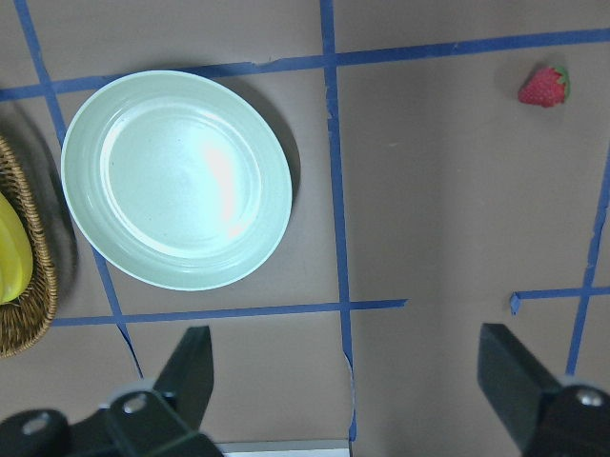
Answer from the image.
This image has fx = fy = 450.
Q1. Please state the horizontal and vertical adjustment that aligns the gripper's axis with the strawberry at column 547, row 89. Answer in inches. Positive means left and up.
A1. -6.3, 4.1

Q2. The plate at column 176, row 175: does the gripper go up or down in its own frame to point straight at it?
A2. up

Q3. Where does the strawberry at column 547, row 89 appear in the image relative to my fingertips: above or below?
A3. above

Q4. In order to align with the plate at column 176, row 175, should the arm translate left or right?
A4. left

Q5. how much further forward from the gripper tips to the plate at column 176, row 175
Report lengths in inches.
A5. 9.5

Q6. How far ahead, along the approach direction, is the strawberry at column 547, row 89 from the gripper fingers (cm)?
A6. 20.3

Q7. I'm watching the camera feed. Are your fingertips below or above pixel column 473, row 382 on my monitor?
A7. above

